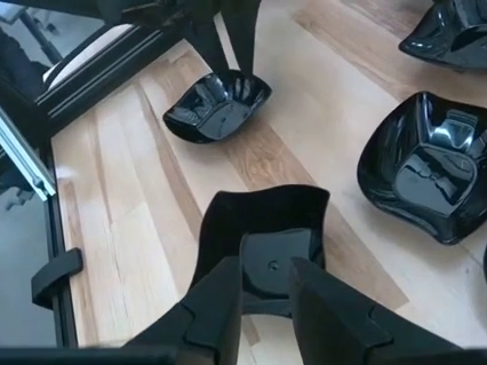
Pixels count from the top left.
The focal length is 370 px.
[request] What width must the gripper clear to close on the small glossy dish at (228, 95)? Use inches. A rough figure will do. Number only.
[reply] 3
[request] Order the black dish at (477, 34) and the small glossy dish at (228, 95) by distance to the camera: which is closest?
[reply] black dish
